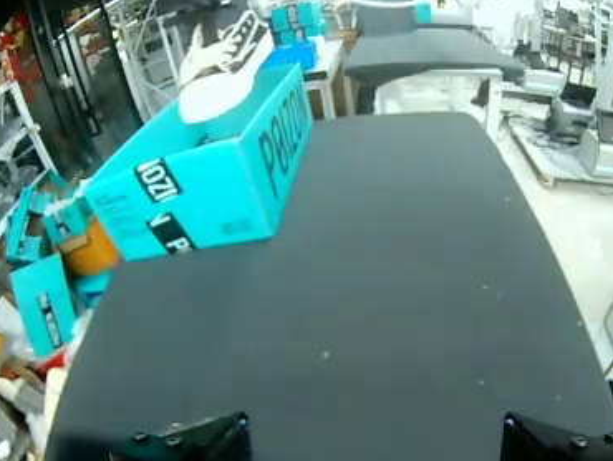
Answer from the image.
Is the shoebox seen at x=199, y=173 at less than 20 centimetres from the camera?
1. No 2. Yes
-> 1
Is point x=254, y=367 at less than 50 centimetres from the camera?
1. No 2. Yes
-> 2
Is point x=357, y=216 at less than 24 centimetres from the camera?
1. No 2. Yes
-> 1
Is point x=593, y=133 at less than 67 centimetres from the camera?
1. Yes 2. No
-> 2
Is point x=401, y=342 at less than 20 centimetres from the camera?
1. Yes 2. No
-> 2
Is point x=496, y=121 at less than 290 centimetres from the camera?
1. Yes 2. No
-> 1
